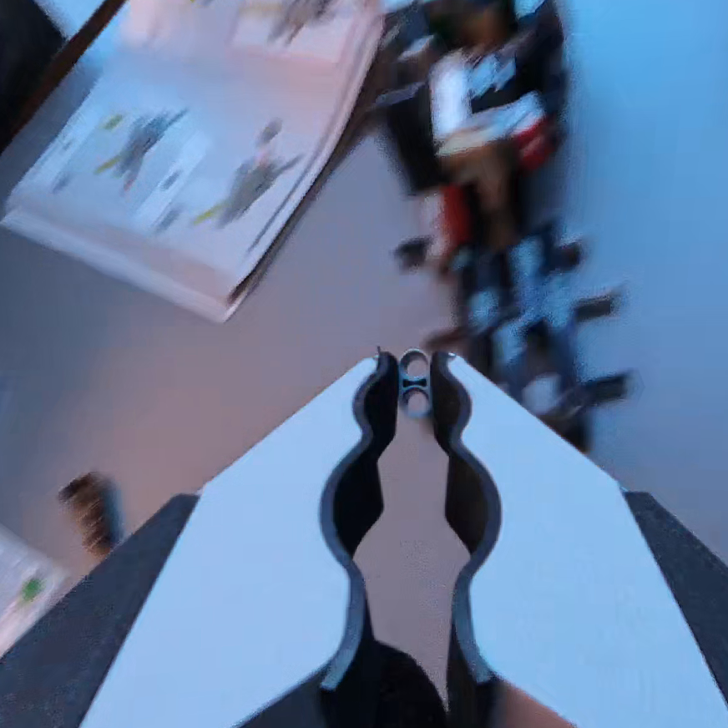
Point (47, 58): how much farther than point (300, 674)? -> 14.9in
Point (32, 349): how much farther than point (235, 643)? -> 10.4in
Point (561, 395): how much farther than point (635, 654)? -> 5.2in
If I drew a straight line from point (300, 674) to point (635, 654), how long would it be? -> 1.4in
So how far is point (47, 58) from point (235, 643)? -> 18.2in
